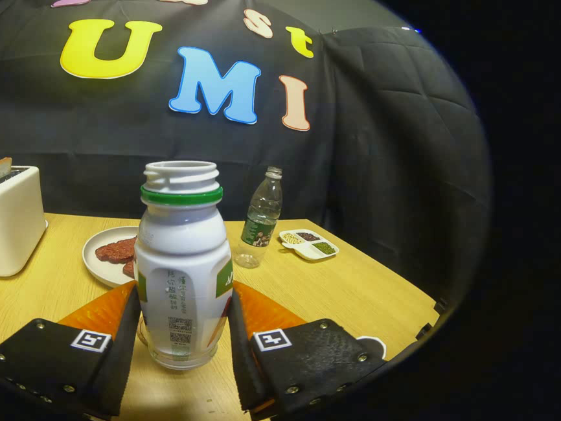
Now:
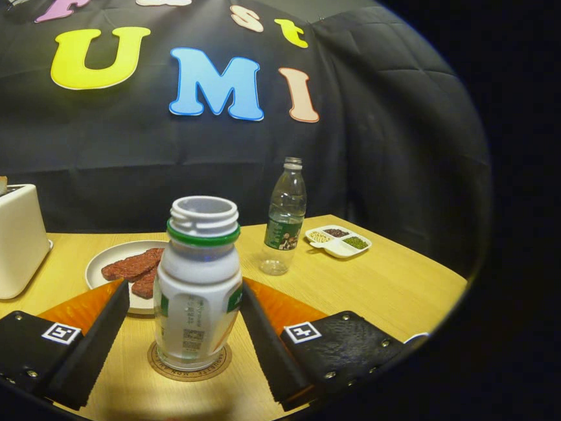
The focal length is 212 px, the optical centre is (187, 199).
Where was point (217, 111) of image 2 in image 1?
[213, 111]
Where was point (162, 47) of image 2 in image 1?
[170, 44]
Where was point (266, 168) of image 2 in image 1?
[252, 169]
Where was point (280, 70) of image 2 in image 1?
[281, 78]
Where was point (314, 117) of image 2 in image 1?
[305, 126]
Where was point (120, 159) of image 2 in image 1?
[117, 148]
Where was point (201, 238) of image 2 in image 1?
moved
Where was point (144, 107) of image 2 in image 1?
[145, 101]
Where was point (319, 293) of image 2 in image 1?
[284, 287]
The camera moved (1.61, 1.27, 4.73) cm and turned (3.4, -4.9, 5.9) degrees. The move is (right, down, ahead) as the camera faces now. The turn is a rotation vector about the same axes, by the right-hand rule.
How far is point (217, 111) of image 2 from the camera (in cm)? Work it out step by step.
In image 1: (213, 111)
Lens distortion: too large to triangulate
Depth by eye ≈ 61.0 cm
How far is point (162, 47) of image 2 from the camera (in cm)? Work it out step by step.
In image 1: (170, 44)
Lens distortion: too large to triangulate
Depth by eye ≈ 50.9 cm
